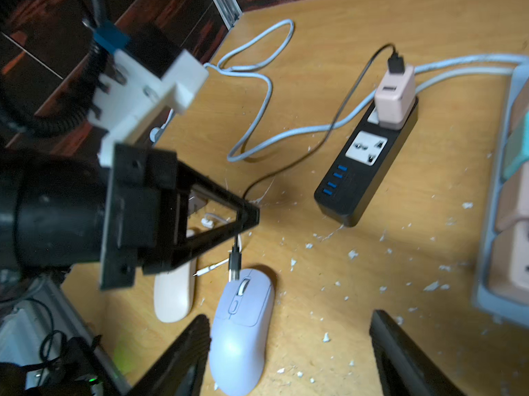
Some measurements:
Operator: In gripper-forward terms, how far away is the wireless mouse at (174, 283) from the tips?
Robot: 0.150 m more.
Operator: Right or left: which way to slide the gripper toward the wireless mouse at (174, 283)?
Robot: It's left for the wireless mouse at (174, 283).
